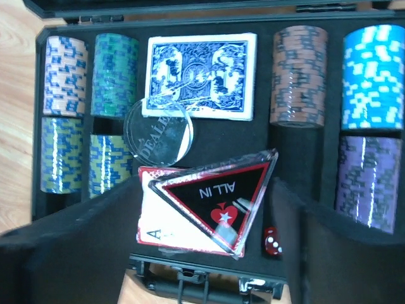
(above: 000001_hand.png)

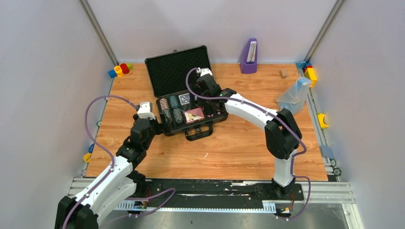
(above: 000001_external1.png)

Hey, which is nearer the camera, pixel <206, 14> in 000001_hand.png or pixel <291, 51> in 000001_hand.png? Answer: pixel <291, 51> in 000001_hand.png
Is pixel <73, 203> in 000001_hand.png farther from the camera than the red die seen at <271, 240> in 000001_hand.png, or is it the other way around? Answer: pixel <73, 203> in 000001_hand.png
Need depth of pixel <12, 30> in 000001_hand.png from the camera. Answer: 340 mm
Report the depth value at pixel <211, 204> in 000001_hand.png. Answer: 208 mm
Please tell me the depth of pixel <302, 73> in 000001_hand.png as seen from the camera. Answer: 184 mm
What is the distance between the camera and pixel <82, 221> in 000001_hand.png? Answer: 88 mm
